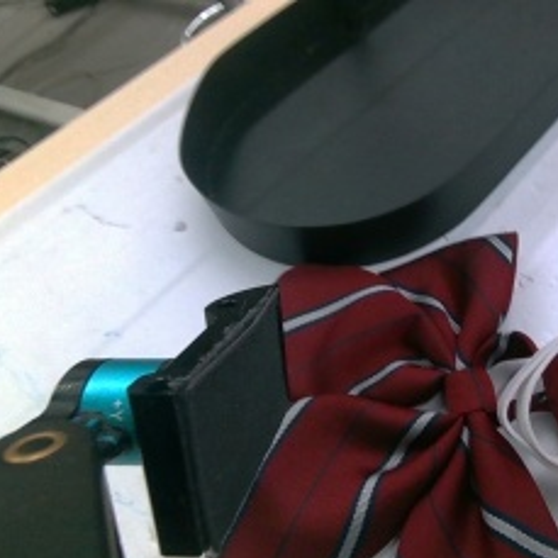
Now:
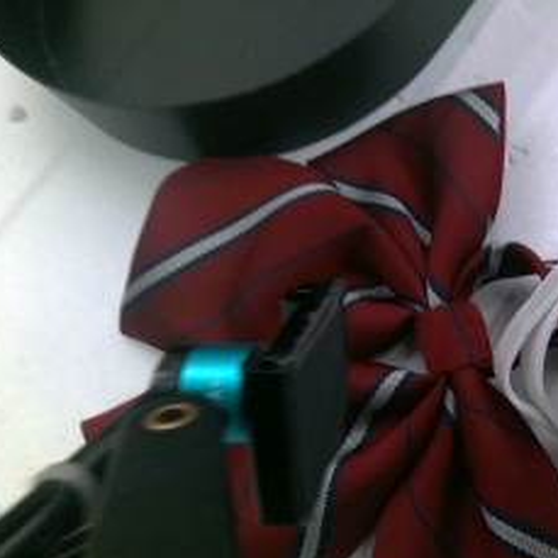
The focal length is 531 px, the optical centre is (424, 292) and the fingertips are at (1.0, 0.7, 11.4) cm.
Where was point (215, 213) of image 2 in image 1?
[312, 299]
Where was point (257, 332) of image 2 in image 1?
[331, 381]
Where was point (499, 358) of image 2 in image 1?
[501, 404]
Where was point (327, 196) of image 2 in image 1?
[391, 294]
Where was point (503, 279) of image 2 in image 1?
[509, 359]
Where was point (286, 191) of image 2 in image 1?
[363, 288]
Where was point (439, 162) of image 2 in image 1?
[470, 279]
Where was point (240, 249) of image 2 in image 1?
[327, 324]
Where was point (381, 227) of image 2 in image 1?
[427, 316]
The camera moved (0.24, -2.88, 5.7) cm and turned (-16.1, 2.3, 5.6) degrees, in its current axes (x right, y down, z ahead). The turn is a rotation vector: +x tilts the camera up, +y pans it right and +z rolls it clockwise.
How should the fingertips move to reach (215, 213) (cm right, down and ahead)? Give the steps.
Same point in image 1: (312, 299)
Lens distortion: small
With the camera's turn undone = (312, 299) rotated by (16.1, -2.3, -5.6) degrees = (279, 159)
Shift in x = 279 − 215 = 64 px
Pixels from centre = 279 − 424 = -145 px
Depth = (focal length × move right − pixels from centre × move ahead) ÷ shift = (531 × 0.24 − (-145) × 5.7) ÷ 64 = (127.44 − (-826.5)) ÷ 64 = 953.94 ÷ 64 = 14.9 cm
Right of the camera = (x − centre x) × depth ÷ focal length = (215 − 424) × 14.9 ÷ 531 = -5.9 cm
Down from the camera = (y − centre y) × depth ÷ focal length = (213 − 292) × 14.9 ÷ 531 = -2.2 cm
From the fingertips = (right, down, depth) − fingertips = (-5.9, -2.2, 14.9) − (1.0, 0.7, 11.4) = (-6.9, -2.9, 3.5) cm
Would the fingertips close on that exact spot? no
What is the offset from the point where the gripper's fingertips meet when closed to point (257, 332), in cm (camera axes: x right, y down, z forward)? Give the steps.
Same point in image 1: (331, 381)
Lens distortion: small
With the camera's turn undone = (331, 381) rotated by (16.1, -2.3, -5.6) degrees = (312, 241)
Shift in y = 241 − 332 = -91 px
Pixels from centre = 241 − 292 = -51 px
Depth = (focal length × move down − pixels from centre × move ahead) ÷ shift = (531 × (-2.88) − (-51) × 5.7) ÷ (-91) = (-1529.28 − (-290.7)) ÷ (-91) = -1238.58 ÷ (-91) = 13.6 cm
Right of the camera = (x − centre x) × depth ÷ focal length = (257 − 424) × 13.6 ÷ 531 = -4.3 cm
Down from the camera = (y − centre y) × depth ÷ focal length = (332 − 292) × 13.6 ÷ 531 = 1.0 cm
From the fingertips = (right, down, depth) − fingertips = (-4.3, 1.0, 13.6) − (1.0, 0.7, 11.4) = (-5.3, 0.3, 2.2) cm
Would the fingertips close on that exact spot? no
